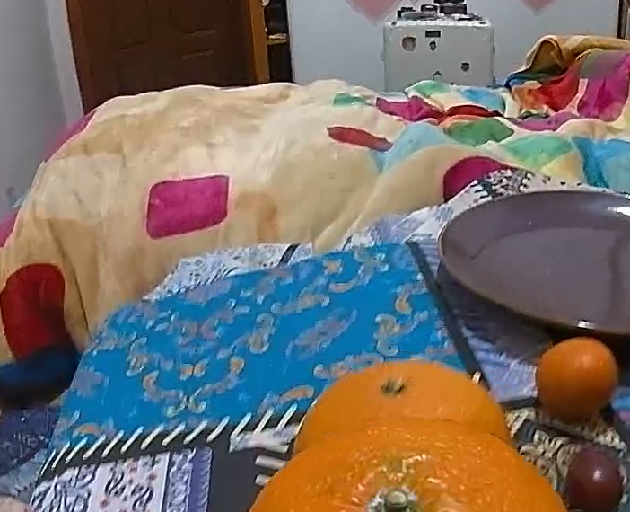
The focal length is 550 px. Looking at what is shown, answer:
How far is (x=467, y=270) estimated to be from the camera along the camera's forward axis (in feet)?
0.922

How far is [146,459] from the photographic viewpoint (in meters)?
0.212

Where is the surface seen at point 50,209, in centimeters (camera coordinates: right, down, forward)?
(-32.4, -7.1, 62.3)

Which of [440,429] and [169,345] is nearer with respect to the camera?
[440,429]

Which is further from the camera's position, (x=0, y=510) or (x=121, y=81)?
(x=121, y=81)

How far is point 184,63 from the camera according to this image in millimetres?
2491

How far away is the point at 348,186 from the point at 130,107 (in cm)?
39.3

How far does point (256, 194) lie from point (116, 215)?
16.8 centimetres

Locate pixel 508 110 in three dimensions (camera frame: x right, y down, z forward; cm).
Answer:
(36.7, -30.2, 103.0)

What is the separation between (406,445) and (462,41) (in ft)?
5.883

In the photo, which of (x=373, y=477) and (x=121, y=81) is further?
(x=121, y=81)

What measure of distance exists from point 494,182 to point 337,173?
172mm

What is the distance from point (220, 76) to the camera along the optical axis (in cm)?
253.1

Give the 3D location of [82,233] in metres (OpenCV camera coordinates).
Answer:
(-0.272, -0.038, 0.607)

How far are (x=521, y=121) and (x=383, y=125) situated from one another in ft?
0.676

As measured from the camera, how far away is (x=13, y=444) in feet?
1.483

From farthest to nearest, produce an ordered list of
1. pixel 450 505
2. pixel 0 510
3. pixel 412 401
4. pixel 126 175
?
pixel 126 175, pixel 0 510, pixel 412 401, pixel 450 505

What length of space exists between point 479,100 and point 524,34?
3.876 ft

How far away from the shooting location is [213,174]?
61.4cm

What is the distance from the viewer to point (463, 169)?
1.688 feet

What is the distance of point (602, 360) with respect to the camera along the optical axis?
0.186 metres

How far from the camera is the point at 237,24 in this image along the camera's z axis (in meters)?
2.435

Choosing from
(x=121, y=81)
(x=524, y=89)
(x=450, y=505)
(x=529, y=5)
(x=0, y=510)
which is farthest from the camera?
(x=121, y=81)
